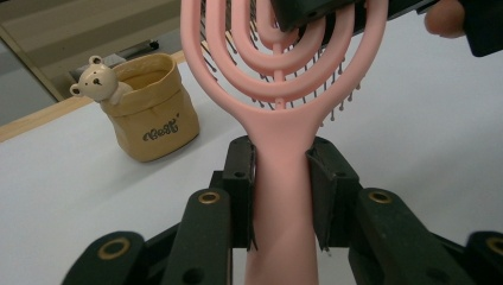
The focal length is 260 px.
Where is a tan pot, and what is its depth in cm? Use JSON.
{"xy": [152, 116], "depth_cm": 22.6}
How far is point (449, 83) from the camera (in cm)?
26.3
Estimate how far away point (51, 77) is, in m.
1.196
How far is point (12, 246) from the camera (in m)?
0.218
